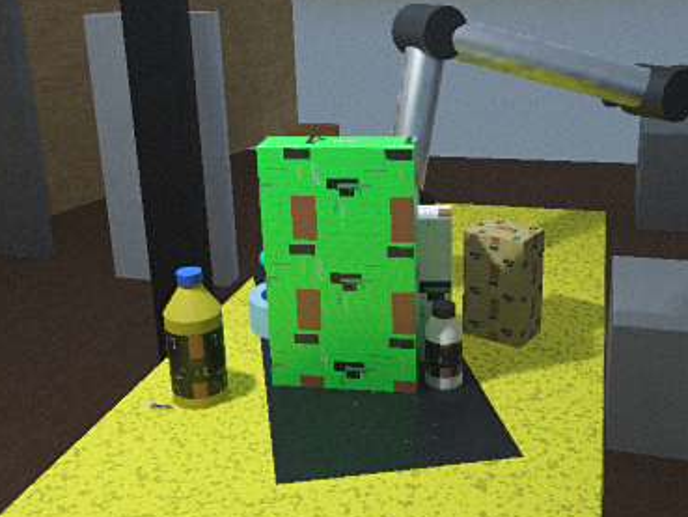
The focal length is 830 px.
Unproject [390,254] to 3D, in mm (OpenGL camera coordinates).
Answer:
(55, 4, -979)

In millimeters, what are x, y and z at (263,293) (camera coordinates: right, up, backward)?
(-119, -53, -1242)

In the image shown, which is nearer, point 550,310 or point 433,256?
point 433,256

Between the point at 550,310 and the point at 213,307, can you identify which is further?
the point at 550,310

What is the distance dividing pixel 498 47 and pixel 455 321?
0.418 meters

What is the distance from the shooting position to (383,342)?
3.350 ft

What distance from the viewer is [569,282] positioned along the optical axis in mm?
1352

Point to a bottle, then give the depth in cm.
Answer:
(444, 346), 102.5 cm

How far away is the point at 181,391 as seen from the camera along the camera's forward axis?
1.014 meters

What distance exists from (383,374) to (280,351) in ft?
0.430

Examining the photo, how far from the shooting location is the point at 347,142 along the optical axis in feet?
3.160

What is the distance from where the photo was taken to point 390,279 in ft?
3.248

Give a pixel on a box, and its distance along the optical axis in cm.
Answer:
(502,280), 112.5 cm

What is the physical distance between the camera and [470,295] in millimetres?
1165

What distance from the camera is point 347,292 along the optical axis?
1.005 meters

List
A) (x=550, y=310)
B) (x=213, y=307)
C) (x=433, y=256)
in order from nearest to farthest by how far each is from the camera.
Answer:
(x=213, y=307)
(x=433, y=256)
(x=550, y=310)

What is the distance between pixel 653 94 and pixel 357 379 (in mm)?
590

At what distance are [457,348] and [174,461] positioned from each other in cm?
36.2

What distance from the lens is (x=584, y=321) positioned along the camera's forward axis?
121.4 centimetres
